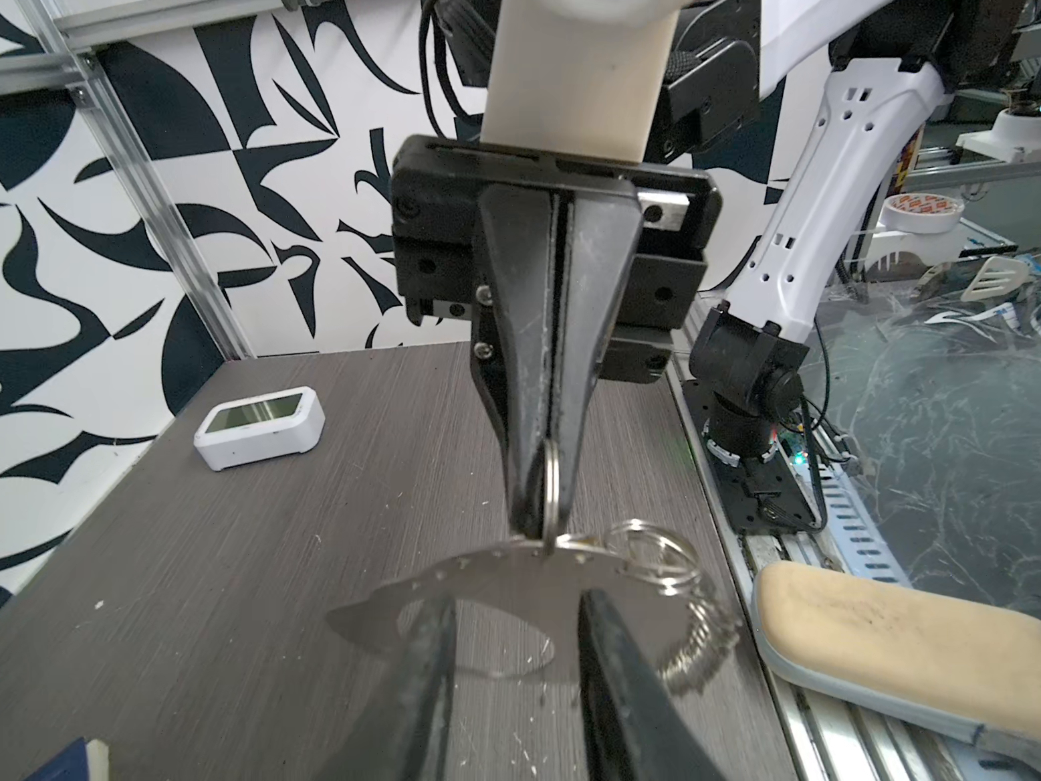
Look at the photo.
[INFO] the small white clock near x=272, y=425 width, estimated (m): 0.081
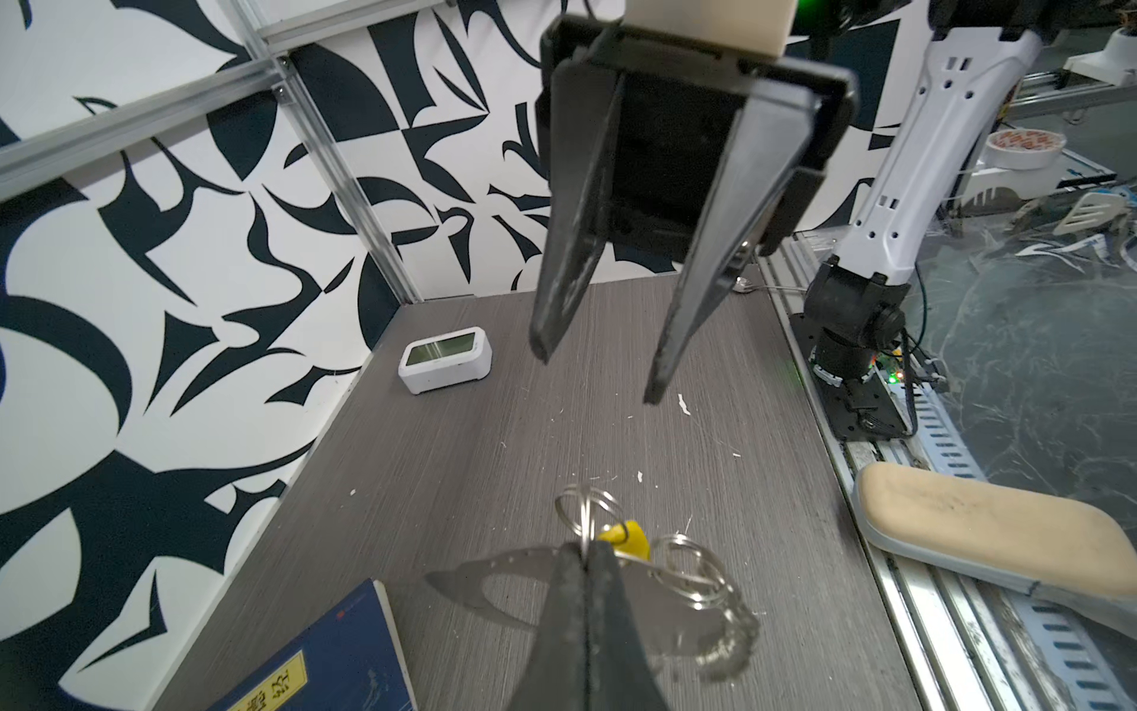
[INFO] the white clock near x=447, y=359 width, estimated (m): 0.081
